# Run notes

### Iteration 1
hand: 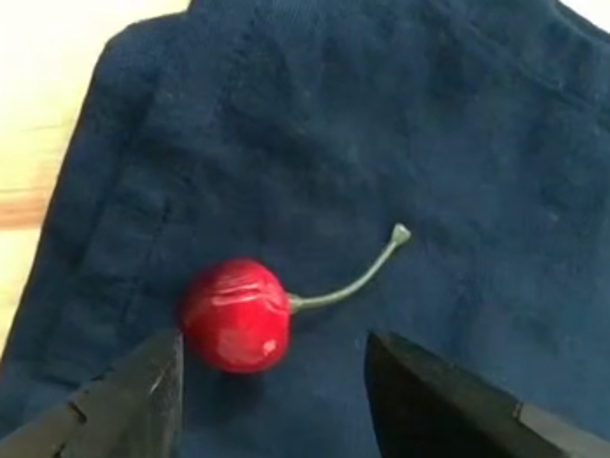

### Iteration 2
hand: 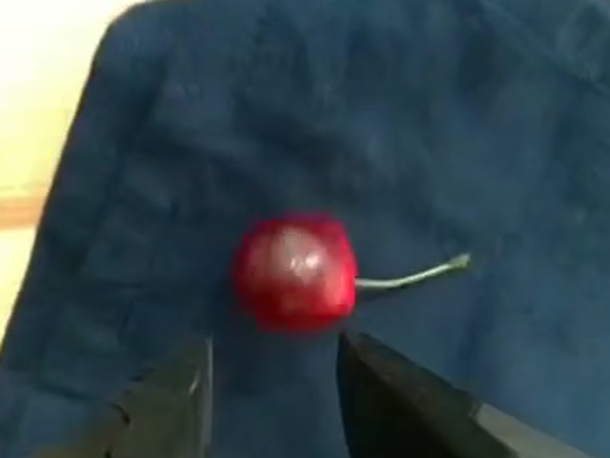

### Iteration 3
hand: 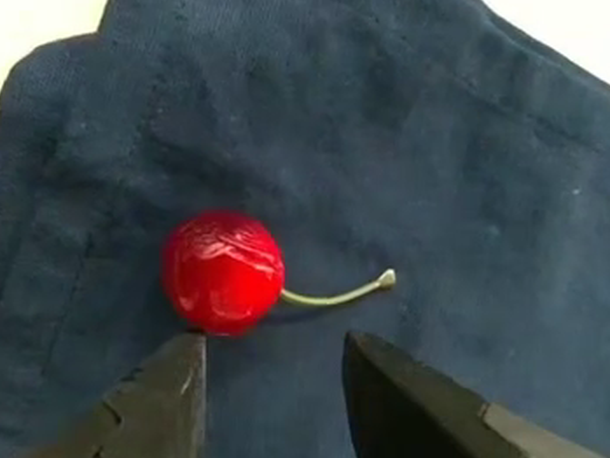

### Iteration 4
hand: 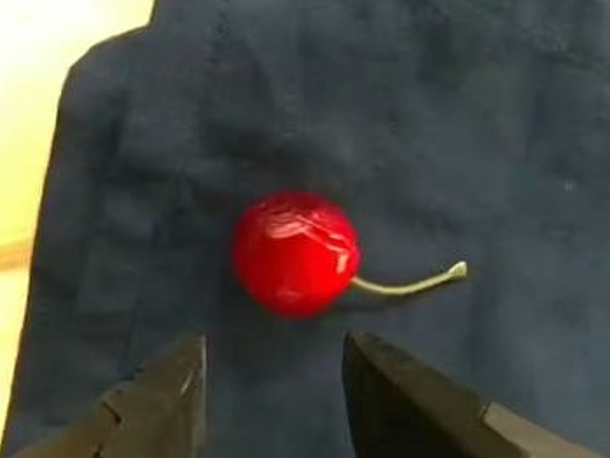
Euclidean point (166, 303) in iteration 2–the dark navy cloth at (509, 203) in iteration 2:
7.2cm
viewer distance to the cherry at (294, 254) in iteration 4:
10.1cm
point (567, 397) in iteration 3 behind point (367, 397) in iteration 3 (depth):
5.1cm
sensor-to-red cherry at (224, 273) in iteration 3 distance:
9.8cm
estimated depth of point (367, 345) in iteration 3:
10.0cm
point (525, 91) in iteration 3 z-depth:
12.6cm
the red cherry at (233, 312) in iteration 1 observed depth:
10.6cm
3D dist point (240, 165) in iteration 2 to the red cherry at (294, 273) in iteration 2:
2.2cm
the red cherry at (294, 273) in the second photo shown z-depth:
10.2cm
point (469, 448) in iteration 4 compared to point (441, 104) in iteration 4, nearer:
point (469, 448) in iteration 4
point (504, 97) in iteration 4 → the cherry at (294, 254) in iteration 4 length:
5.3cm
